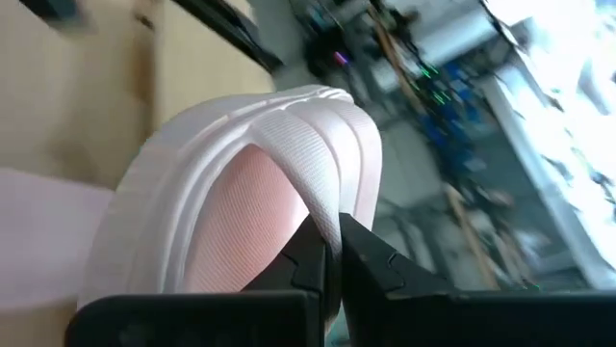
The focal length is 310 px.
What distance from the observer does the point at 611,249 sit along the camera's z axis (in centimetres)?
338.4

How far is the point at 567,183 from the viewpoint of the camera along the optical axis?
366.5cm

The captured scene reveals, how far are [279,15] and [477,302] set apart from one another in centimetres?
376.2

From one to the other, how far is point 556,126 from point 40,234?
192.45 inches

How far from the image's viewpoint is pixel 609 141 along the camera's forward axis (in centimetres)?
357.2

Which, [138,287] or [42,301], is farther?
[42,301]

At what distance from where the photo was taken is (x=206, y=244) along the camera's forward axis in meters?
0.11

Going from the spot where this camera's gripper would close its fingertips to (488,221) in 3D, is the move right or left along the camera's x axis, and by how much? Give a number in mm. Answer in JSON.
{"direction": "right", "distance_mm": 1526}

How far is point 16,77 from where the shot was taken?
24.3 cm

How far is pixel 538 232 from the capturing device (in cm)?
359.7

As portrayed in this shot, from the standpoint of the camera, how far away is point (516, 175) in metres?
3.73

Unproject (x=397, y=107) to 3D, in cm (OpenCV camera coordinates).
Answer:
(105.1, -73.6, 358.6)

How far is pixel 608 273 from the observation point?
10.808 feet

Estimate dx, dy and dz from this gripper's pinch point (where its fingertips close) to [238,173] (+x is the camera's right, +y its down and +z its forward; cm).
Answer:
(-3.6, -1.8, 0.9)

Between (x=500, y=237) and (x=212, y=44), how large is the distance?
2.92 m

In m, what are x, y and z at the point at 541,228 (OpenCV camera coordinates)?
(2.716, 0.659, 3.581)

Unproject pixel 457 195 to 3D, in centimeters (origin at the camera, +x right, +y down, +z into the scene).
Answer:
(131.8, 20.3, 271.7)

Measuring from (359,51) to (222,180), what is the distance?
353.6cm

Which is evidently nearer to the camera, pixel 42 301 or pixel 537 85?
pixel 42 301

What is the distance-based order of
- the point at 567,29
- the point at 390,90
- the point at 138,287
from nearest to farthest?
the point at 138,287 → the point at 390,90 → the point at 567,29

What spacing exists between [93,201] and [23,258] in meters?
0.06

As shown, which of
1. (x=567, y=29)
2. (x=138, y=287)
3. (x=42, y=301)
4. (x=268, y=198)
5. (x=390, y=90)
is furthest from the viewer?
(x=567, y=29)

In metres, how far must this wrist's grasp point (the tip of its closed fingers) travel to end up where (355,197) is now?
0.02

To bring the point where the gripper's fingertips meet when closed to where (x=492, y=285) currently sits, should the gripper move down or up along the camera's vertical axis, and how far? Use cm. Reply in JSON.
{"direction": "down", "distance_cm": 88.7}

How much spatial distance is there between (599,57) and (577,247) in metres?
2.22

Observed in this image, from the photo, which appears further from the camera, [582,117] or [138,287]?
[582,117]

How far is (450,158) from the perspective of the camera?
13.025ft
